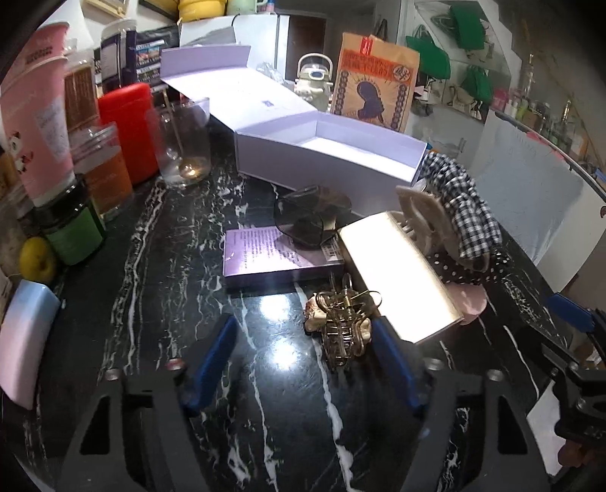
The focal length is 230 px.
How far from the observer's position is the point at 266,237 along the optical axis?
0.605 feet

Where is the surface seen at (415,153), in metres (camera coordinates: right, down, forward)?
(0.200, -0.180, 0.345)

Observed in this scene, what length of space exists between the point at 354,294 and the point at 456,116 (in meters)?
2.524

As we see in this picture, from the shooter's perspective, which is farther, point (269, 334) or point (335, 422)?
point (269, 334)

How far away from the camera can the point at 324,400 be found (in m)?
0.115

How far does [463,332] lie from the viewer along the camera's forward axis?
0.148 metres

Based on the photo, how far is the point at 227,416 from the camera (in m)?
0.103

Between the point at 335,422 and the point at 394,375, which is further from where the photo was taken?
the point at 335,422

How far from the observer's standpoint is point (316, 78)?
471 mm

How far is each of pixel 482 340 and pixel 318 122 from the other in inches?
17.47

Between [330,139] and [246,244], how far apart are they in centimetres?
34.2

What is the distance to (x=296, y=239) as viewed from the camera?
0.574 ft

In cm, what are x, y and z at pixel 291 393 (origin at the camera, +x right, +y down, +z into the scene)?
(-0.6, 8.0, 11.7)

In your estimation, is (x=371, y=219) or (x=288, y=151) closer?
(x=371, y=219)

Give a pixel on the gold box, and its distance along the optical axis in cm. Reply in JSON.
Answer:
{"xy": [398, 276], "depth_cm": 13.3}

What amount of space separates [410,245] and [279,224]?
3.88 inches

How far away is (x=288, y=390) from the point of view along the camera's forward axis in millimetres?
119

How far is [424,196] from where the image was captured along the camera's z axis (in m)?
0.146
